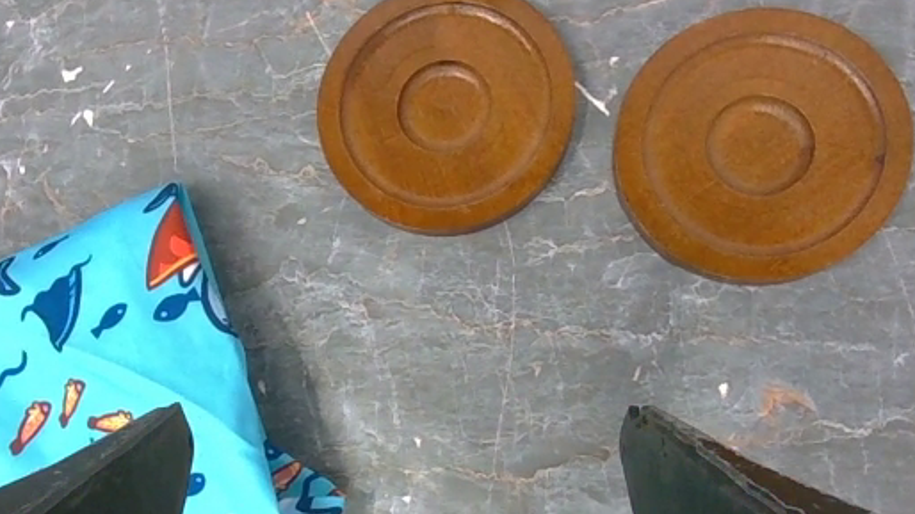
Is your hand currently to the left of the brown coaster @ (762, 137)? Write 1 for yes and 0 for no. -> 1
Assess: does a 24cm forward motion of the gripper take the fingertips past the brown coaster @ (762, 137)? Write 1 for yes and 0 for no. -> 1
